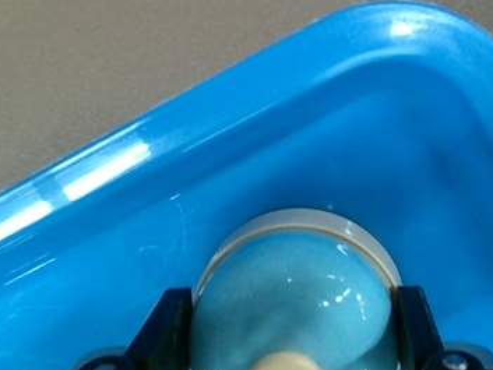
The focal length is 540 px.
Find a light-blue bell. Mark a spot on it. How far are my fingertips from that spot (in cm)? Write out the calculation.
Where the fingertips would meet: at (293, 310), depth ~ 16.4 cm
Light-blue bell: at (298, 288), depth ~ 13.1 cm
Forward = object depth - fingertip depth = 13.1 - 16.4 = -3.3 cm
Right of the fingertips ~ 0.3 cm
Down from the fingertips ~ -1.7 cm
Straight-line distance = sqrt(forward**2 + right**2 + down**2) = sqrt((-3.3)**2 + 0.3**2 + (-1.7)**2) = 3.7 cm
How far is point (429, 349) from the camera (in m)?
0.121
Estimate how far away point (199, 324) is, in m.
0.139
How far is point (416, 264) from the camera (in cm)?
16.5
